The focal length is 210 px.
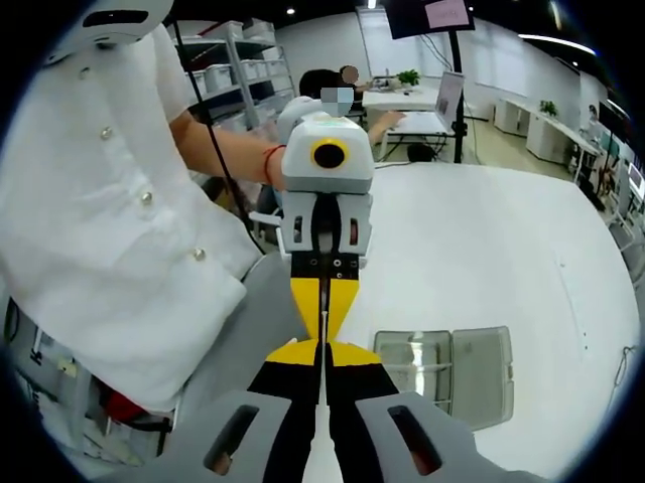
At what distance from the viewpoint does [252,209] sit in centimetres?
100.4

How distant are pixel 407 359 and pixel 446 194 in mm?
465

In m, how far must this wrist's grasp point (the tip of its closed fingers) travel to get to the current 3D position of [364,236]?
0.09

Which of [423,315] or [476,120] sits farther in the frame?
[476,120]

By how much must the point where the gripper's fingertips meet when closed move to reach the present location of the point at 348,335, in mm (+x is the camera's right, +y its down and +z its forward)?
(38, 87, 208)

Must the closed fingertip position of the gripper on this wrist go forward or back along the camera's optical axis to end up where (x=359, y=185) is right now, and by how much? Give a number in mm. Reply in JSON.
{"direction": "forward", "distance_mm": 48}

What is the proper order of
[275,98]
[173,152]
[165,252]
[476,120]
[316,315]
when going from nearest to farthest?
[316,315], [165,252], [173,152], [275,98], [476,120]

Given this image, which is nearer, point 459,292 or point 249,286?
point 249,286

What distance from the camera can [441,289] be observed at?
0.35 metres

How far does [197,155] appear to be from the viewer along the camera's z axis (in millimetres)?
274

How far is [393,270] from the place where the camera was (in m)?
0.40

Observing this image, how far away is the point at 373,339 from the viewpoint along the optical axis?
0.32 metres

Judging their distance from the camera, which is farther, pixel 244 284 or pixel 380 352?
pixel 380 352

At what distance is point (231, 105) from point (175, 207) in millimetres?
2167

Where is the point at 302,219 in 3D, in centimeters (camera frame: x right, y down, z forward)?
(-1.7, -2.2, 17.3)

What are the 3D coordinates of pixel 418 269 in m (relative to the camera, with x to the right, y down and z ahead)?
(0.188, 0.044, 0.390)

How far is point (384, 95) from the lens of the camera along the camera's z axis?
6.687ft

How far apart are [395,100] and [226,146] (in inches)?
85.56

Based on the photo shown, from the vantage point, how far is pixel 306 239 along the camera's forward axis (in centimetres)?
16.5

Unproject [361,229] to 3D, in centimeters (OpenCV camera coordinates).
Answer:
(3.1, -1.4, 17.1)

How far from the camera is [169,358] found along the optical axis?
0.15 m

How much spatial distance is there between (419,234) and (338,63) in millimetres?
4476

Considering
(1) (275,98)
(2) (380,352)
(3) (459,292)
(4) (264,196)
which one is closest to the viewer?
(2) (380,352)

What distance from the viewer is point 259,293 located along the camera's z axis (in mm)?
279

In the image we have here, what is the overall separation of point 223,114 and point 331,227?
7.022ft

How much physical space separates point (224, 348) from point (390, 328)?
10.06 inches

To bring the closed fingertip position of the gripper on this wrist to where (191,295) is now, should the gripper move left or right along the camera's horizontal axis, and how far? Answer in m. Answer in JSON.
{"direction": "left", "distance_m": 0.134}
